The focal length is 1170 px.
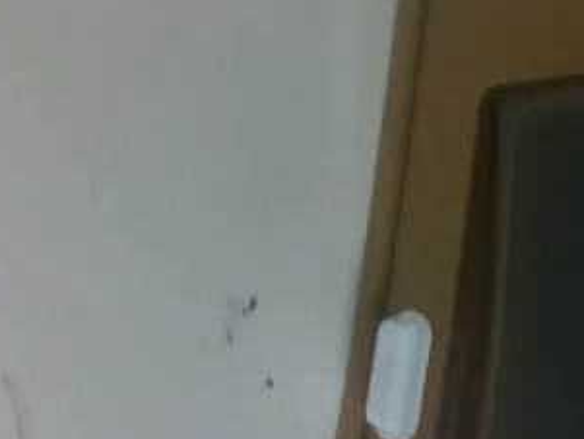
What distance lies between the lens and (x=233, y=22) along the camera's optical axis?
1.127ft

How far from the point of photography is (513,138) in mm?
352

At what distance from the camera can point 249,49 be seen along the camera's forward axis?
1.140 feet

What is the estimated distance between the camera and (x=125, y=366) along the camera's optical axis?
11.87 inches

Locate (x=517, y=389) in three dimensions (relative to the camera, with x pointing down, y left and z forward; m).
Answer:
(0.048, -0.064, 0.329)

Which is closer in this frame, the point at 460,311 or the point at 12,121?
the point at 12,121

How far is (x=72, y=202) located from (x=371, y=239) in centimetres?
11.3

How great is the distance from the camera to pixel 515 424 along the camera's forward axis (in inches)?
12.81

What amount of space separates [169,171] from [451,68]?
10.5 centimetres

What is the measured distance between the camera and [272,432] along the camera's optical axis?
0.342m

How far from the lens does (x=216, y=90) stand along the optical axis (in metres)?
0.336

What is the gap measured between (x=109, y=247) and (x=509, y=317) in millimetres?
117

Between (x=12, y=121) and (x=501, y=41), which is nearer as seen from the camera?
(x=12, y=121)

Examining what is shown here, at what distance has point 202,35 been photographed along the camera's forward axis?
1.096 feet

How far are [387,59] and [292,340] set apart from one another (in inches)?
4.21

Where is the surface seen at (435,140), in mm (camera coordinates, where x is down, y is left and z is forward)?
(-25, -45, 369)

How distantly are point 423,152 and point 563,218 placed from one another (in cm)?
5.6

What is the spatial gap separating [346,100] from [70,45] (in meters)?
0.108

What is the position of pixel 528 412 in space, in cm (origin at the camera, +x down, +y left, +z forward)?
(5.4, -6.6, 32.4)

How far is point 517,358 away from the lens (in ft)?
1.087
